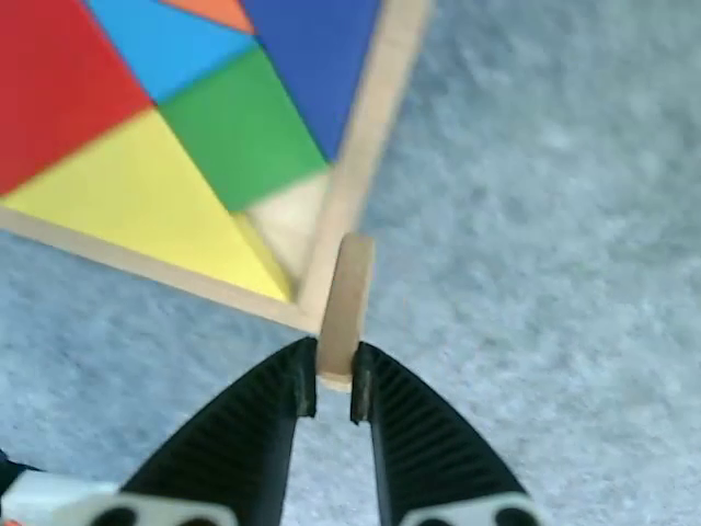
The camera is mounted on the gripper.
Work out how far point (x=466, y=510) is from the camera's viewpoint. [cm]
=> Approximately 7.4cm.
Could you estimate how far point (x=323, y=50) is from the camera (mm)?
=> Approximately 123mm.
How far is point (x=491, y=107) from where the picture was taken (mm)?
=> Approximately 133mm.
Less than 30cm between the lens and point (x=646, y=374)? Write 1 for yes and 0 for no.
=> 1
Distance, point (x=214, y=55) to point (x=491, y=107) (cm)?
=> Approximately 7.4cm.
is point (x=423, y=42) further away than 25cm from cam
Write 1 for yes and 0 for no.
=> 0
